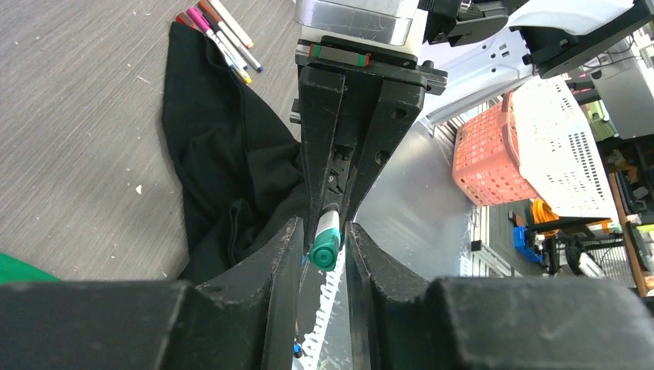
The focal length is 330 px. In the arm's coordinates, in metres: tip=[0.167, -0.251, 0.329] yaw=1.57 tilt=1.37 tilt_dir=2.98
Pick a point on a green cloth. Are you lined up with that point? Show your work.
Green cloth: pixel (17, 271)
Spot straight below the gripper: (321, 226)
Gap right in the image ≈ -0.122 m
Gap up in the image ≈ 0.010 m, after correcting for the viewing angle (in raw pixels, the point is below the landing spot)
Image right, in the arm's axes = (cos(yaw), sin(yaw)) = (cos(1.57), sin(1.57)) = (0.001, 1.000)
Image up, in the arm's axes = (-sin(yaw), cos(yaw)) = (-1.000, 0.001)
Move = gap right · image right + gap up · image up = -0.122 · (0.001, 1.000) + 0.010 · (-1.000, 0.001) = (-0.010, -0.122) m
Target = tip + move = (0.167, -0.251) + (-0.010, -0.122) = (0.157, -0.373) m
Length of the move = √((-0.010)² + (-0.122)²) = 0.122 m
Lined up (within 0.02 m)? 0.122 ≥ 0.02, so no
